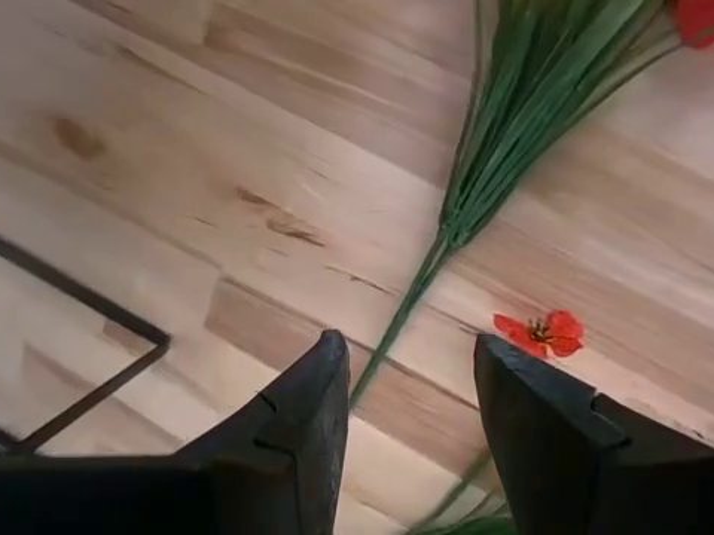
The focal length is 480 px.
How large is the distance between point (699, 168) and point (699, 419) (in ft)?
0.363

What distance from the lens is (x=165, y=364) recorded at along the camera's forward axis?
300mm

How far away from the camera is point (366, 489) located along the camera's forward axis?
0.283m

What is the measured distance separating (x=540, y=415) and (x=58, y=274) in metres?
0.316

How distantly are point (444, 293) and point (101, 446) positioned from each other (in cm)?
28.1

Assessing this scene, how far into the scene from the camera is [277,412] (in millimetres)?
69

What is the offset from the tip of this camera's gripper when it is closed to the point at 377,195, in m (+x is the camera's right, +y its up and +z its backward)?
(-0.005, 0.051, -0.110)

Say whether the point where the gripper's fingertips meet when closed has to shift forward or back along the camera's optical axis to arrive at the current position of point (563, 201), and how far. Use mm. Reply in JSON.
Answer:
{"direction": "forward", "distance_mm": 87}

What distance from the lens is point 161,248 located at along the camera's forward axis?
0.885 ft

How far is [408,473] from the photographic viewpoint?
0.879ft

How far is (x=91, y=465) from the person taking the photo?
36 mm

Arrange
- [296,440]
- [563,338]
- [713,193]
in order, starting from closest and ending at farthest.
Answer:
1. [296,440]
2. [713,193]
3. [563,338]

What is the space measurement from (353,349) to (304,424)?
0.612 feet

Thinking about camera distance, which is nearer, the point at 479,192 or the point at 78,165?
the point at 479,192

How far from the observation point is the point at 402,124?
205 mm

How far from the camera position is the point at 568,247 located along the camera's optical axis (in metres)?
0.201

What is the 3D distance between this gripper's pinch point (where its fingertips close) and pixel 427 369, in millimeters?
139

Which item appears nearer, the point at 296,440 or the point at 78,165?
the point at 296,440

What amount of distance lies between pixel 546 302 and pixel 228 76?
0.582 ft

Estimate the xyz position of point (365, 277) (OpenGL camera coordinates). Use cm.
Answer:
(0.4, -0.5, -23.5)

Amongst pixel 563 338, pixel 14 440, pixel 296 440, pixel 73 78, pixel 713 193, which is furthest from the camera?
pixel 14 440

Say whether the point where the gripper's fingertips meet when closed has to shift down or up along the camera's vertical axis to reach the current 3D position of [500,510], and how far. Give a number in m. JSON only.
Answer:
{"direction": "down", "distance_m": 0.110}

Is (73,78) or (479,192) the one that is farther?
(73,78)

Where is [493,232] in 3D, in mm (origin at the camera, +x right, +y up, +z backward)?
(60, 15, -209)

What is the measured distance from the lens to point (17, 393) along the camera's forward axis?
1.184 feet

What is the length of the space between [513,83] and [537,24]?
0.070 ft

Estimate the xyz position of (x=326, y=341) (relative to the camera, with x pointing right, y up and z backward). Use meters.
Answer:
(-0.006, -0.015, -0.101)
